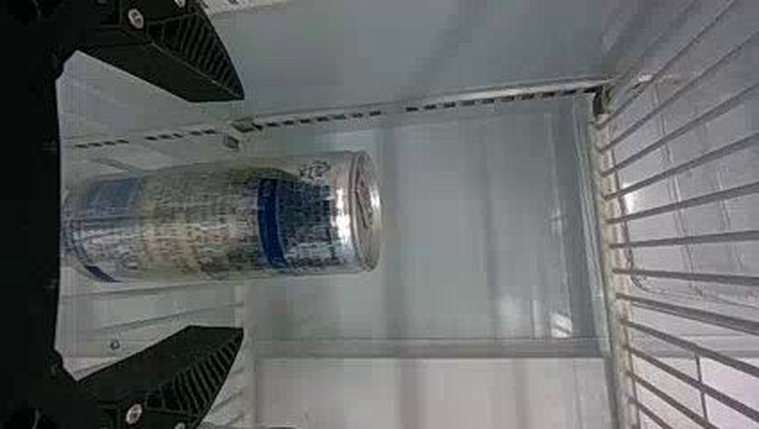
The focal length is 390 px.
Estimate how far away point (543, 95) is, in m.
0.282
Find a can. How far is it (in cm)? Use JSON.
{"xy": [224, 218], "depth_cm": 15.3}
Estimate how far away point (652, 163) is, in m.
0.217
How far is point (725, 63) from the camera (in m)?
0.150
